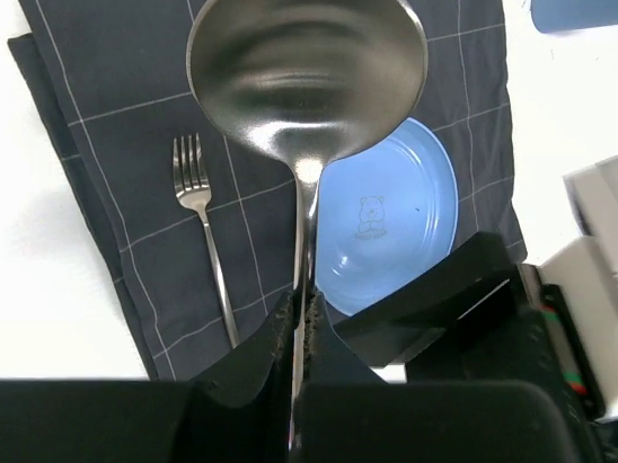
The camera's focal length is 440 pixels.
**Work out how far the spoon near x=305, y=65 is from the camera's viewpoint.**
Around 0.107 metres.

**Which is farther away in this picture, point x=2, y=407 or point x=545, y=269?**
Point x=545, y=269.

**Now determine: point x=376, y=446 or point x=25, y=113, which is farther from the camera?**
Point x=25, y=113.

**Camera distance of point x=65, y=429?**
Around 0.032 metres.

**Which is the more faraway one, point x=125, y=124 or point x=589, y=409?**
Point x=125, y=124.

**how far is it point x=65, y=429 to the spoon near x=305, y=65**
Around 0.094 metres.

